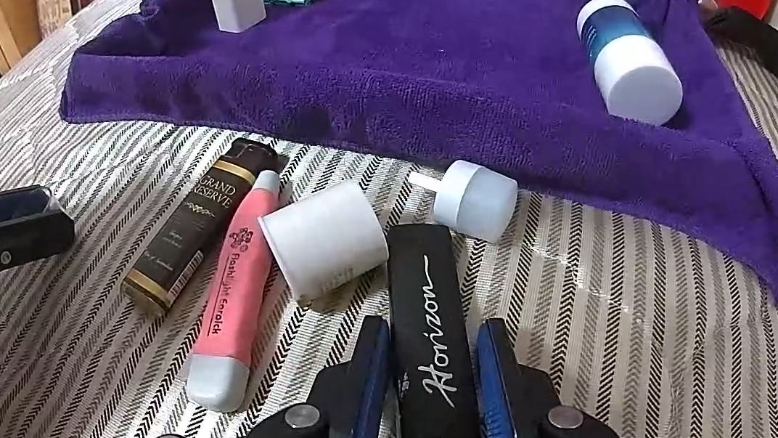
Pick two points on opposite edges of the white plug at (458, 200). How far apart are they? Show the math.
True size ≈ 2.1 cm
Edge pixels: (448, 227), (474, 164)
Size in pixels = √((474 - 448)² + (227 - 164)²) = 68 px
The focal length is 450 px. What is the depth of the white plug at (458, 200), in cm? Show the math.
Distance from the camera = focal length · true size / size in pixels = 450 · 2.1 / 68 = 13.9 cm
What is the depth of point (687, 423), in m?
0.107
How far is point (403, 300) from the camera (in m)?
0.123
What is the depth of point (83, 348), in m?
0.117
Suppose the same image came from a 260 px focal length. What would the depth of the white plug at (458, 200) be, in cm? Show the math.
Distance from the camera = focal length · true size / size in pixels = 260 · 2.1 / 68 = 8.0 cm
